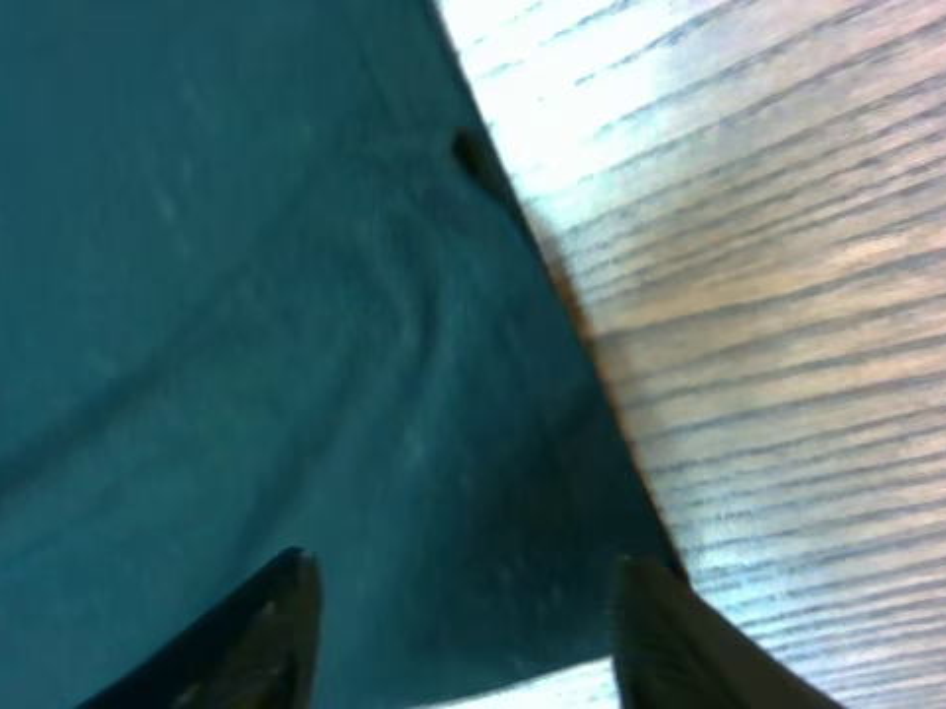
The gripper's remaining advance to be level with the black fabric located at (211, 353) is 3.5 in.
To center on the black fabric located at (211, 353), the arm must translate left.
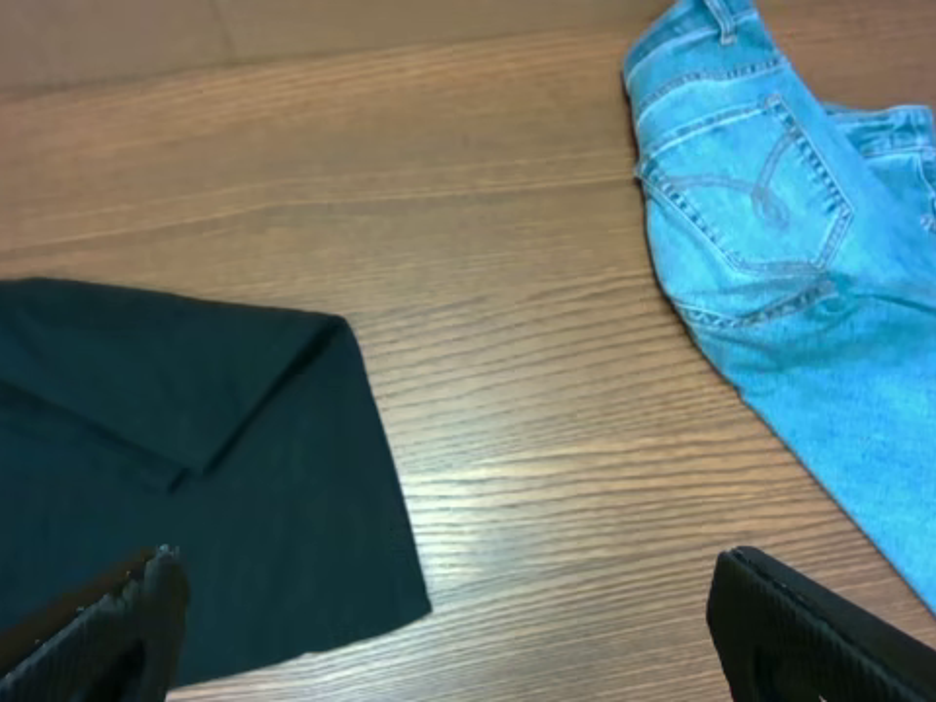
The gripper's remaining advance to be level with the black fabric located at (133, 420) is 11.4 in.
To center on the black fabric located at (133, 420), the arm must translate left.
